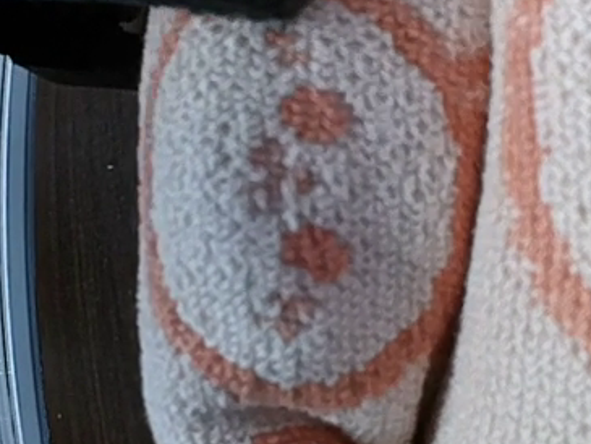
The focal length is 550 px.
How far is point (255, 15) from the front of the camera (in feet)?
0.167

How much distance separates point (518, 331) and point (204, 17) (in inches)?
1.75

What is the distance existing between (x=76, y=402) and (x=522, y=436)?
17.2 cm

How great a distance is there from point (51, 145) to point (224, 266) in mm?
172

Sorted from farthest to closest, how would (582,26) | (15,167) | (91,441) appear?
(15,167), (91,441), (582,26)

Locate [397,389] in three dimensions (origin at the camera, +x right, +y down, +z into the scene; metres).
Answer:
(0.011, 0.018, 0.057)

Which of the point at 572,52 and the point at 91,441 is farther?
the point at 91,441

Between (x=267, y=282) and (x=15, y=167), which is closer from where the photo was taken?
(x=267, y=282)

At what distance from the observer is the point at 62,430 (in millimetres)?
193

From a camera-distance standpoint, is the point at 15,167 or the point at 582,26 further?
the point at 15,167

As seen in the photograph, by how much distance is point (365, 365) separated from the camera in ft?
0.182

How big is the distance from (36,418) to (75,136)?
0.128 m

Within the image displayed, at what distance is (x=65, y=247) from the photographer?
185mm

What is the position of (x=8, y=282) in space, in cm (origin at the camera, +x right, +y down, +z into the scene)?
(-13.5, 2.7, 23.4)

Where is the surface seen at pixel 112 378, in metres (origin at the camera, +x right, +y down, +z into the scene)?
(-0.057, 0.048, 0.159)

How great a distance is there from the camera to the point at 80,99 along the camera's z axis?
0.179 meters

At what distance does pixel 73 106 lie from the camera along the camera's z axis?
183 millimetres

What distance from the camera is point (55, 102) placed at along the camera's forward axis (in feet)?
0.647

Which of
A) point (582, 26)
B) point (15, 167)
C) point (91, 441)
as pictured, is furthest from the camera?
point (15, 167)

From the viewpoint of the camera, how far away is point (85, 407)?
17.5 centimetres

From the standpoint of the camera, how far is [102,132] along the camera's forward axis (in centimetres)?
16.5

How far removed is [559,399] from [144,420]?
126 mm
